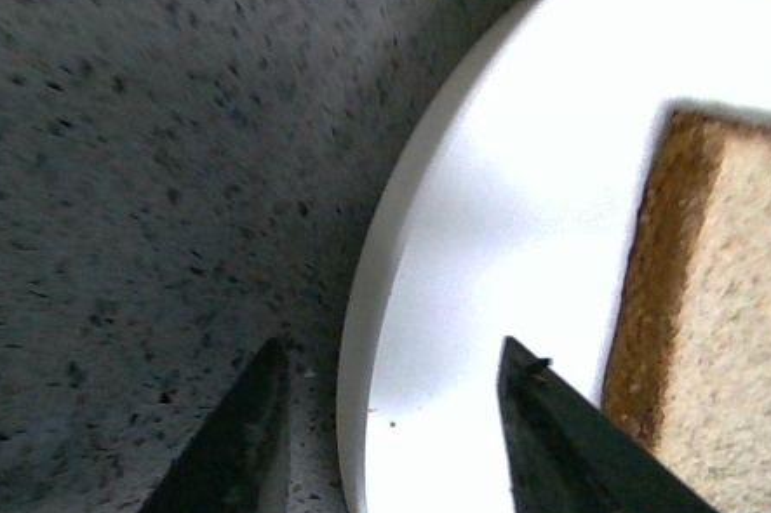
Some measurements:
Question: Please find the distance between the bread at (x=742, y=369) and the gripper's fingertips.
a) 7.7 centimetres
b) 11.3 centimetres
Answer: b

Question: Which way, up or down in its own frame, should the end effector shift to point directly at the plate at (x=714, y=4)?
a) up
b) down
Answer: a

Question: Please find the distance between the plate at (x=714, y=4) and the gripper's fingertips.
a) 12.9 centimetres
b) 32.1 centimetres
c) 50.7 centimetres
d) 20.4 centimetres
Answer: a

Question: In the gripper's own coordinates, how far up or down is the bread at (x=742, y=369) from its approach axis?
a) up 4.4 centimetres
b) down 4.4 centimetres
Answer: b

